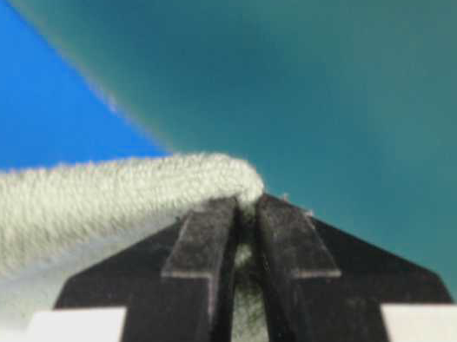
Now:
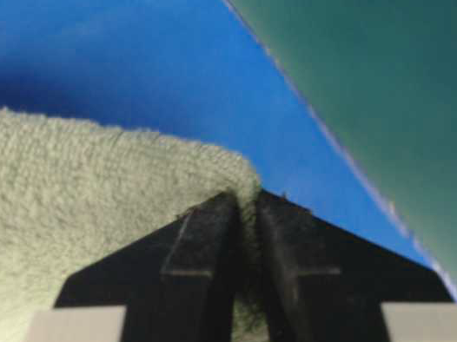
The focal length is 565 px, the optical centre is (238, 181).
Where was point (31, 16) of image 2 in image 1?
[28, 149]
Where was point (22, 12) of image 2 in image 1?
[23, 147]
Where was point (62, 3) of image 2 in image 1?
[43, 142]
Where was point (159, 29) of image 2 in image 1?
[94, 150]
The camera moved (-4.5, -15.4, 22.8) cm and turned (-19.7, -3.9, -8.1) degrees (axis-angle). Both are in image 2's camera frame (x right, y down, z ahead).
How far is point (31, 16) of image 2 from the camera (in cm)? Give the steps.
In image 1: (28, 149)
Lens distortion: small
With the camera's turn undone = (28, 149) rotated by (19.7, 3.9, 8.1) degrees = (75, -84)
Parallax in y = -84 − 16 = -100 px
Pixels from centre = -84 − 181 = -265 px
Depth = (focal length × move down − pixels from centre × move ahead) / parallax = (565 × (-15.4) − (-265) × 22.8) / (-100) = (-8701 − (-6042)) / (-100) = -2659 / (-100) = 26.6 cm
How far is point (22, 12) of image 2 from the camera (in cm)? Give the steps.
In image 1: (23, 147)
Lens distortion: small
With the camera's turn undone = (23, 147) rotated by (19.7, 3.9, 8.1) degrees = (70, -87)
Parallax in y = -87 − 12 = -99 px
Pixels from centre = -87 − 181 = -268 px
Depth = (focal length × move down − pixels from centre × move ahead) / parallax = (565 × (-15.4) − (-268) × 22.8) / (-99) = (-8701 − (-6110.4)) / (-99) = -2590.6 / (-99) = 26.2 cm
